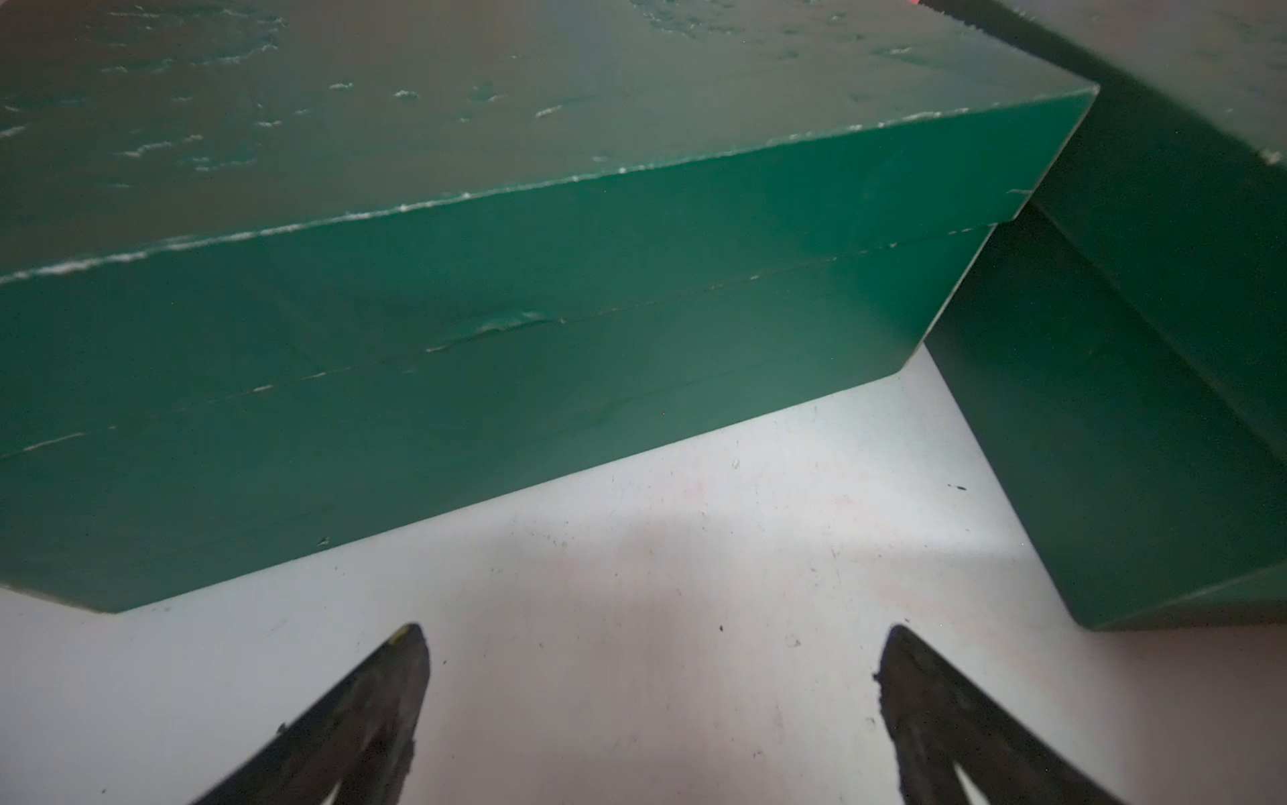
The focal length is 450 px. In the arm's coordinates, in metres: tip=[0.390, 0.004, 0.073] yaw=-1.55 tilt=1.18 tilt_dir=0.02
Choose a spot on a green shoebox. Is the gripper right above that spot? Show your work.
Green shoebox: pixel (409, 255)
Spot straight below the gripper: (641, 702)
Gap right in the picture ≈ -0.053 m
Gap up in the picture ≈ 0.062 m
Picture right, in the arm's axes = (cos(yaw), sin(yaw)) = (cos(-1.55), sin(-1.55)) = (0.021, -1.000)
Picture up, in the arm's axes = (-sin(yaw), cos(yaw)) = (1.000, 0.021)
Move = gap right · picture right + gap up · picture up = -0.053 · (0.021, -1.000) + 0.062 · (1.000, 0.021) = (0.061, 0.054) m
Goal = tip + move = (0.390, 0.004) + (0.061, 0.054) = (0.451, 0.058) m
Distance to move = √(0.061² + 0.054²) = 0.081 m
Lined up (within 0.02 m)? 0.081 ≥ 0.02, so no
